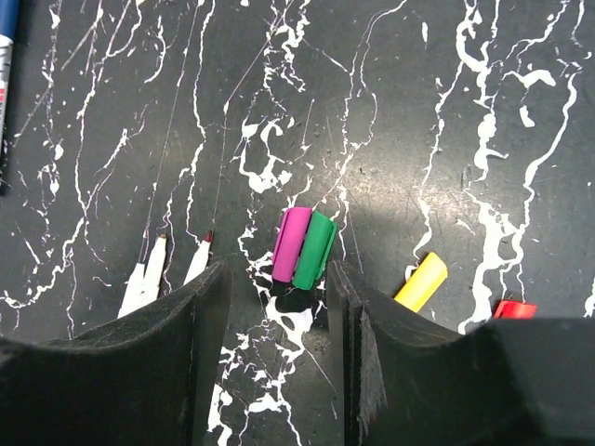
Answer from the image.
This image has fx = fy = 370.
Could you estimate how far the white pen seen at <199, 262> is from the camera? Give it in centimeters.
20.7 centimeters.
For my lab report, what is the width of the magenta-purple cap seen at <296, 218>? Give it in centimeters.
1.4 centimeters.
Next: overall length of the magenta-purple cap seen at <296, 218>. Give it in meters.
0.041 meters.
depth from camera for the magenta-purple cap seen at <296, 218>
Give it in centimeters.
19.5 centimeters.
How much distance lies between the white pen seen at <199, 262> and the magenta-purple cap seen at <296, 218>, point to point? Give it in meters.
0.061 meters.
